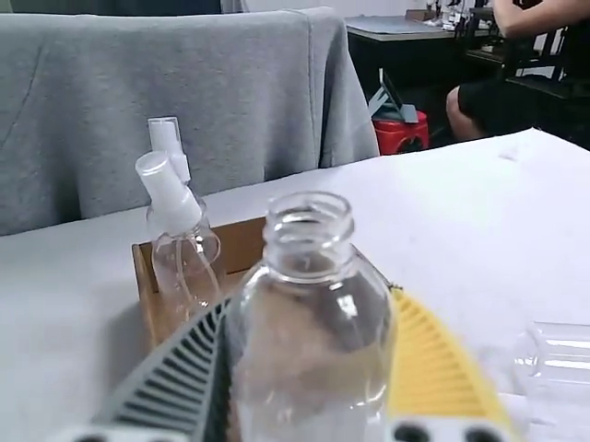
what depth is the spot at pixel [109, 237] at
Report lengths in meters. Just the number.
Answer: 0.491
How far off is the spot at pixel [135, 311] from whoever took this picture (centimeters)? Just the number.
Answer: 38.7
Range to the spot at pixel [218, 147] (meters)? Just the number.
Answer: 0.547
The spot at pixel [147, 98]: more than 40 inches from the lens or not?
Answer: No
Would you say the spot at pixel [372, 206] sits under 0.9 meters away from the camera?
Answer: Yes
